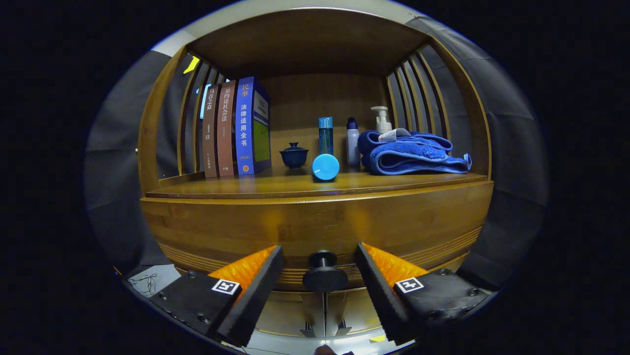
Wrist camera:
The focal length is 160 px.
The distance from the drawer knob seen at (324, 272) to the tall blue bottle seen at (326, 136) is 14 inches.
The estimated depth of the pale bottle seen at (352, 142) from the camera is 15 inches.
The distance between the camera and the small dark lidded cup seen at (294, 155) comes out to 15 inches.
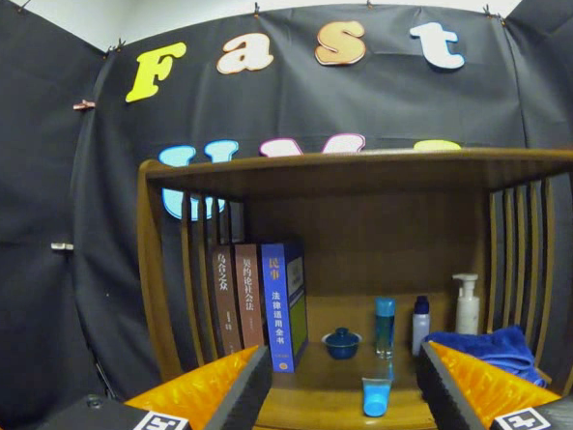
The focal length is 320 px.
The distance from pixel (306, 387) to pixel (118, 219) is 41 inches.
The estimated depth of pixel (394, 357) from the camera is 21 inches.
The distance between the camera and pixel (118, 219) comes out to 46 inches.
